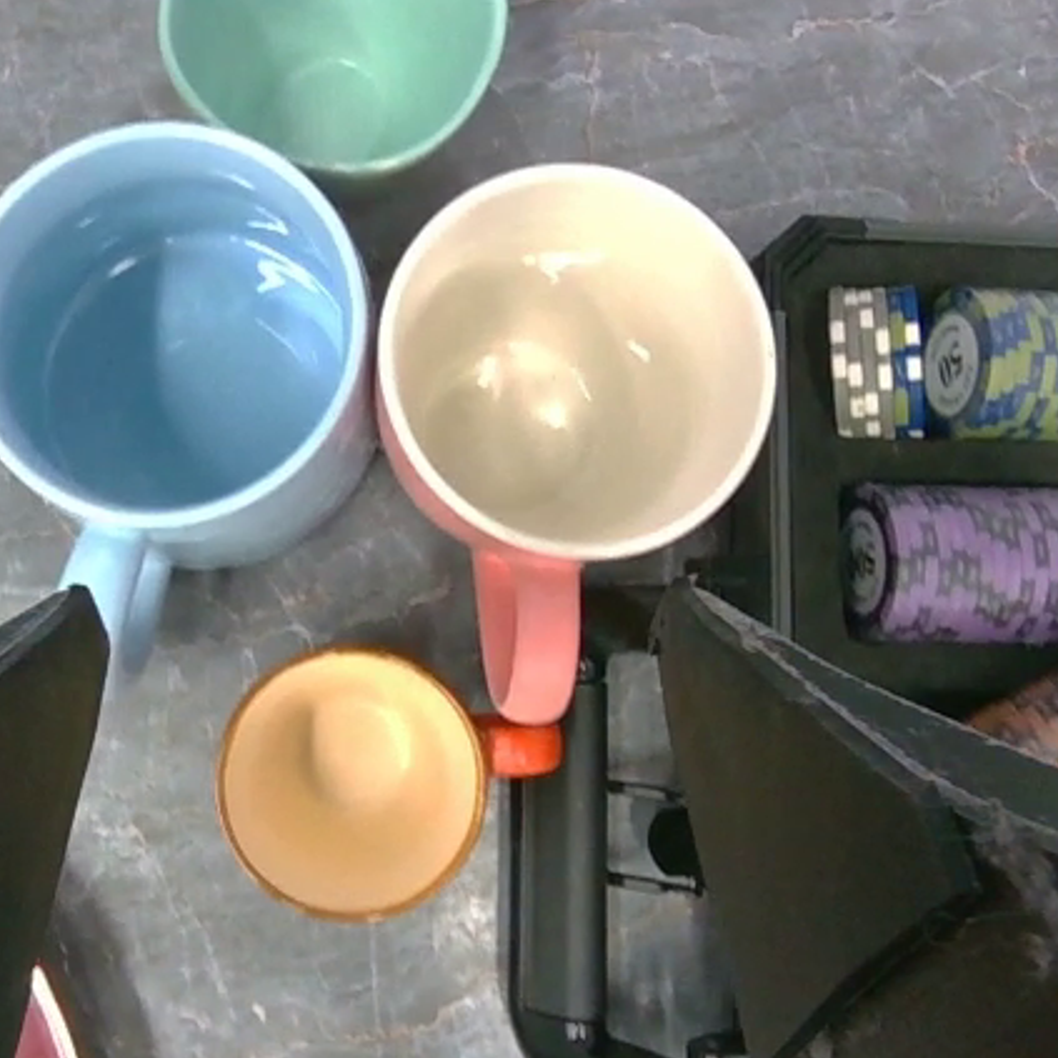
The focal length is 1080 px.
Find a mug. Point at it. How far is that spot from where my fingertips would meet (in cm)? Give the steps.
Where the fingertips would meet: pixel (378, 613), depth ~ 15.0 cm
Mug: pixel (576, 361), depth ~ 30.6 cm
Ahead = object depth - fingertip depth = 30.6 - 15.0 = 15.6 cm
Right of the fingertips ~ 5.4 cm
Down from the fingertips ~ -5.4 cm
Total distance = sqrt(ahead**2 + right**2 + down**2) = sqrt(15.6**2 + 5.4**2 + (-5.4)**2) = 17.4 cm
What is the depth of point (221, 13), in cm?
29.4
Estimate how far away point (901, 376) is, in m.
0.263
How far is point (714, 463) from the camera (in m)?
0.225
